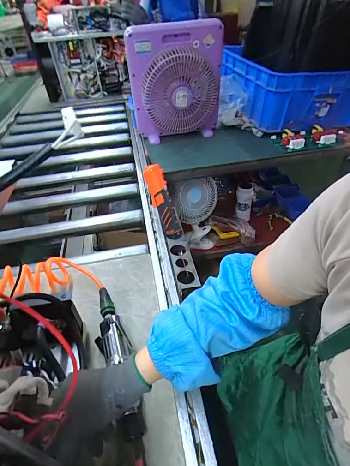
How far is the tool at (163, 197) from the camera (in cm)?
69.9
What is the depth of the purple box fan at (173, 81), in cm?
93.4
